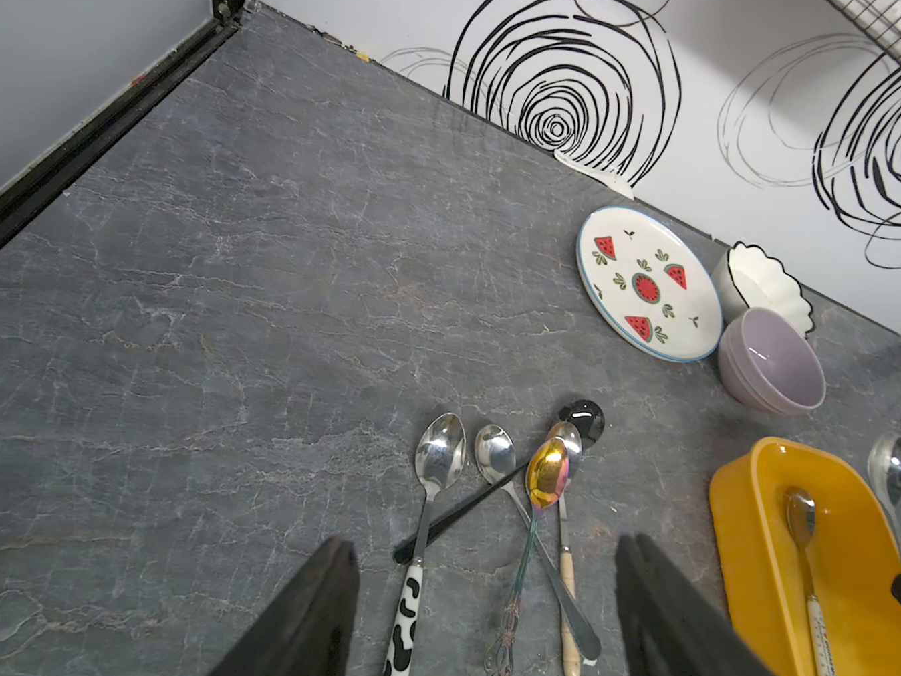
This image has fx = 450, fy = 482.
> Would denying that the black-spotted white handle at column 402, row 636 is to the left of the iridescent spoon at column 549, row 467 be a mistake?
yes
> If the black-spotted white handle at column 402, row 636 tows the iridescent spoon at column 549, row 467 behind it, which way is the pair heading in the image, right or left?
left
